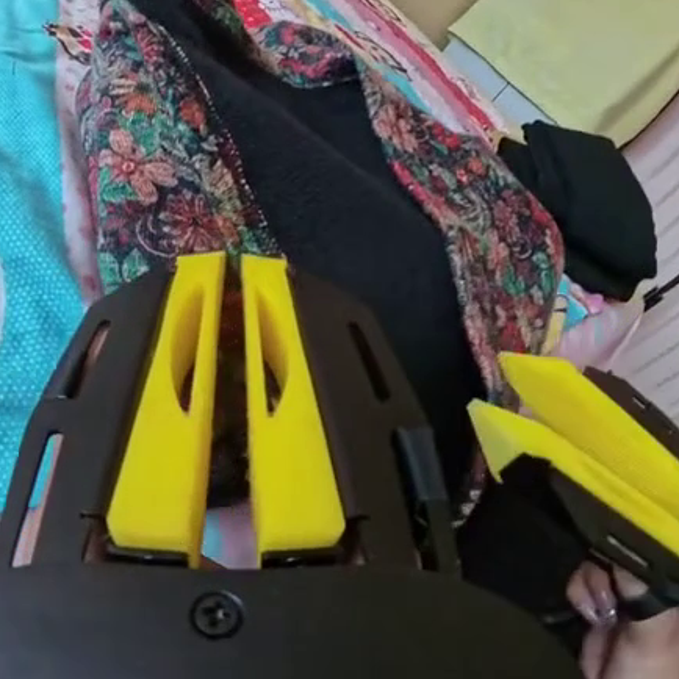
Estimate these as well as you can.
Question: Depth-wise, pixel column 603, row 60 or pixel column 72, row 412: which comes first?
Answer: pixel column 72, row 412

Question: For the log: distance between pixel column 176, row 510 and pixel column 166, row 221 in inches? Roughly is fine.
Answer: roughly 6 inches

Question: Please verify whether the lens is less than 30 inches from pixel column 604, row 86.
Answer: no

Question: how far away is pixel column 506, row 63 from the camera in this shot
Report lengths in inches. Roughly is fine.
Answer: roughly 76 inches

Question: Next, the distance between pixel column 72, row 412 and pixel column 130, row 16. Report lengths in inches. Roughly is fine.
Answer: roughly 9 inches

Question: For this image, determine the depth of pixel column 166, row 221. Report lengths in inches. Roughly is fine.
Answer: roughly 7 inches

